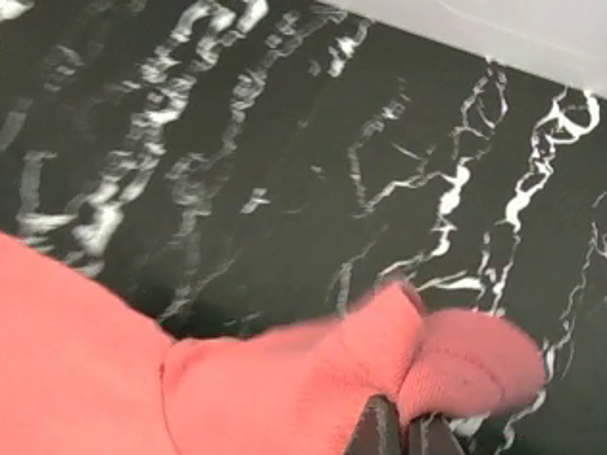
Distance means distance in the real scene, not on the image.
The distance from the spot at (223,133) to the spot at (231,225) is 5.8 cm.
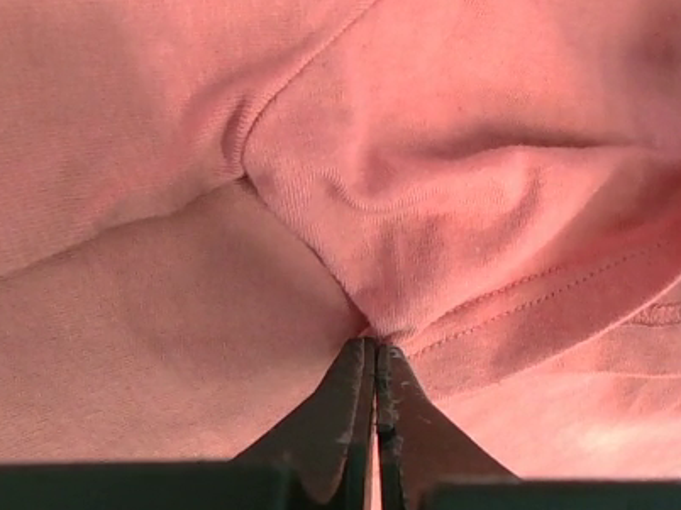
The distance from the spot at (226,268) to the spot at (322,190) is 2.5 cm.
